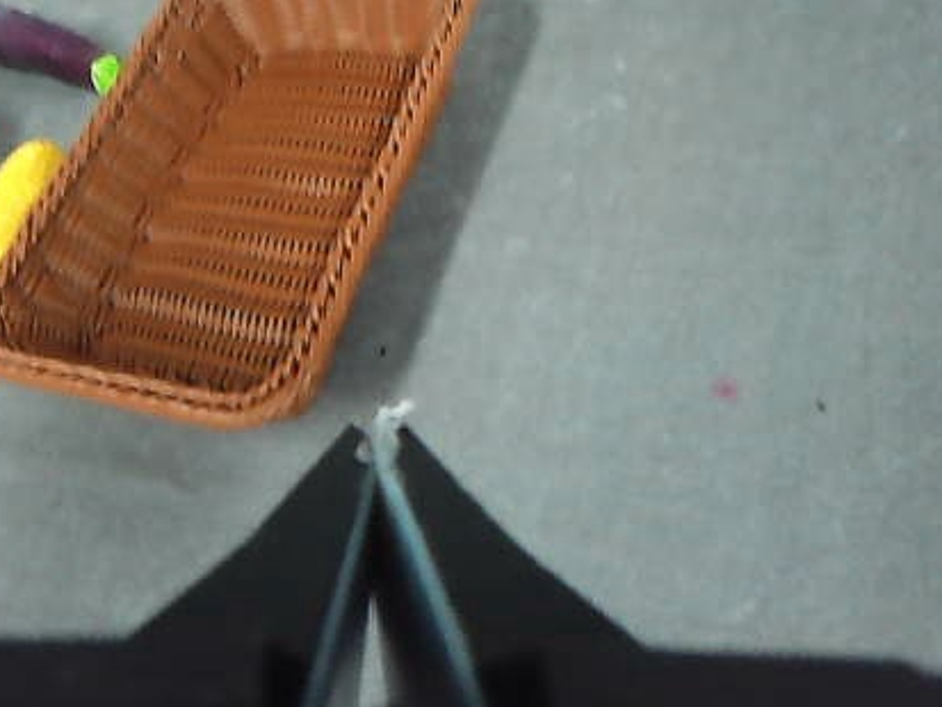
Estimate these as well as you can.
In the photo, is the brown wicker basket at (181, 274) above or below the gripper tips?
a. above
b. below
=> a
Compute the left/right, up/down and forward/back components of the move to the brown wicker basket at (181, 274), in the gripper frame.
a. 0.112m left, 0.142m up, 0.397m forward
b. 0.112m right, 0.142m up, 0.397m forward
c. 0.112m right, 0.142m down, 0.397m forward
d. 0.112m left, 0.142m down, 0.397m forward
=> d
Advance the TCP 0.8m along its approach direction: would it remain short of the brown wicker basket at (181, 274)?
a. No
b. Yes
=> a
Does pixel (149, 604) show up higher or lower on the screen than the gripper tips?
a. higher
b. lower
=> b
